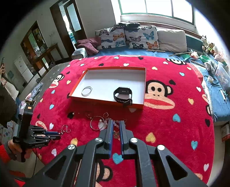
Question: So how far away from us is the spot at pixel (85, 83) in this picture? No need to be exact.
Answer: 40 cm

Question: Is the spot at pixel (56, 127) more in the foreground than the spot at pixel (121, 125)? True or false?
Answer: False

Question: is the spot at pixel (90, 27) behind the spot at pixel (167, 71) depth-wise
True or false?
Answer: True

Question: The spot at pixel (110, 110) from the spot at pixel (167, 71), distance? No need to be exact.
Answer: 33 cm

